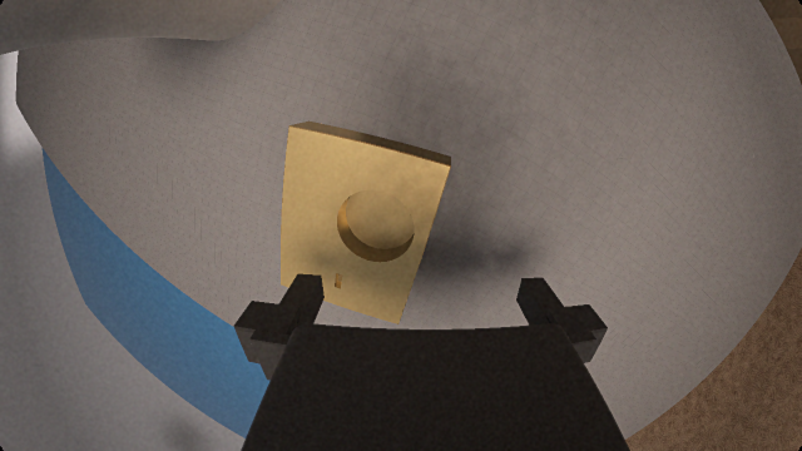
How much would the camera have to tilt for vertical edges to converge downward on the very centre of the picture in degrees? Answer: 27°.
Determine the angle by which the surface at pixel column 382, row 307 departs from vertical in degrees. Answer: 90°.
